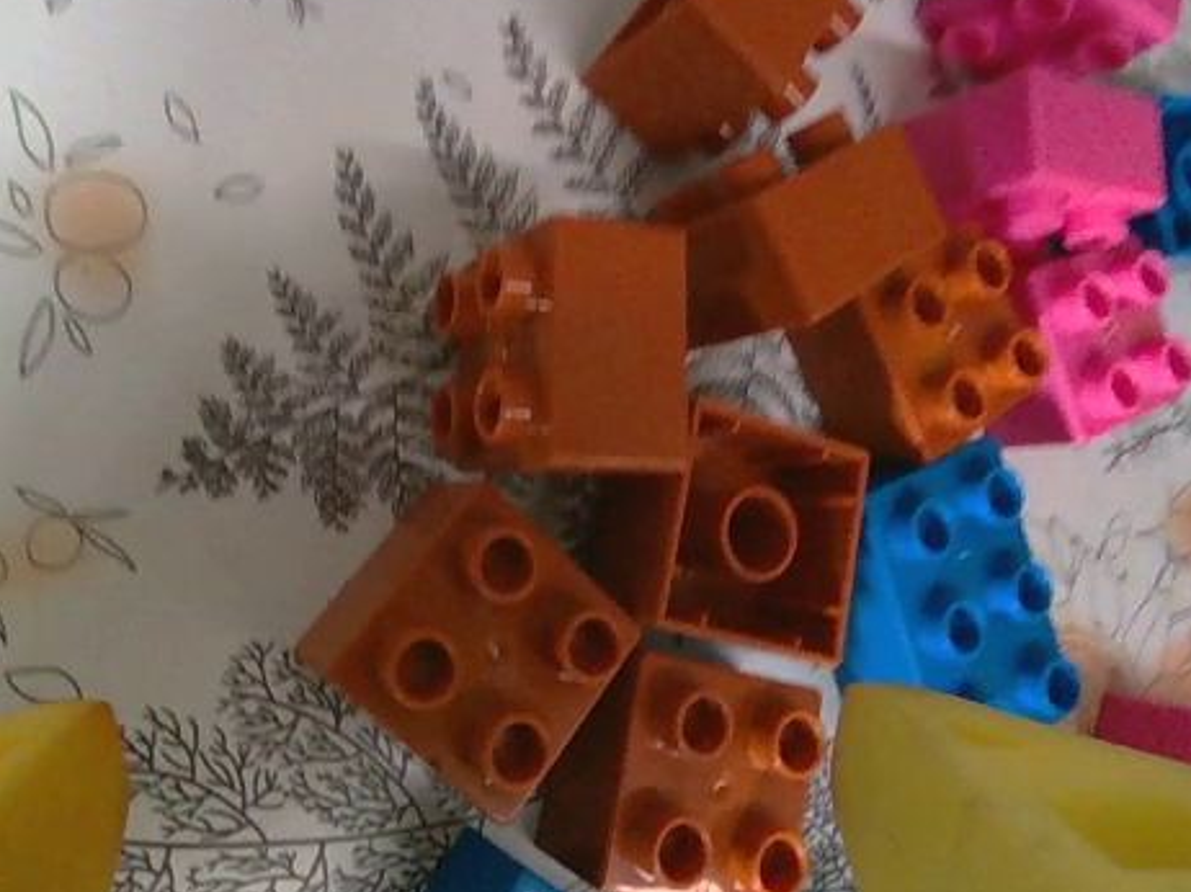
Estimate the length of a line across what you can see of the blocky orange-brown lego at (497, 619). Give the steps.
True size ~ 3.0 cm
Endpoints: (398, 737), (558, 548)
Size in pixels = sqrt((558 - 398)**2 + (737 - 548)**2) = 248 px
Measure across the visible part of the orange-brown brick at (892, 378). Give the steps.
True size ~ 3.7 cm
Endpoints: (827, 420), (1011, 303)
Size in pixels = sqrt((1011 - 827)**2 + (420 - 303)**2) = 218 px
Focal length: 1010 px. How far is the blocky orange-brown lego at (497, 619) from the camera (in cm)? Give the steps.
Depth = focal length * true size / size in pixels = 1010 * 3.0 / 248 = 12.2 cm
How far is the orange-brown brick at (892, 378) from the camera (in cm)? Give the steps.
Depth = focal length * true size / size in pixels = 1010 * 3.7 / 218 = 17.1 cm
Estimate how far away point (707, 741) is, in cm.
13.3
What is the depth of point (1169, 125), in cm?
19.4
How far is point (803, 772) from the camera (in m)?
0.136
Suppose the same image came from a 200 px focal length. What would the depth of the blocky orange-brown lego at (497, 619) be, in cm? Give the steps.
Depth = focal length * true size / size in pixels = 200 * 3.0 / 248 = 2.4 cm
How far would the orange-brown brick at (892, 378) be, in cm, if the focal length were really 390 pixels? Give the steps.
Depth = focal length * true size / size in pixels = 390 * 3.7 / 218 = 6.6 cm
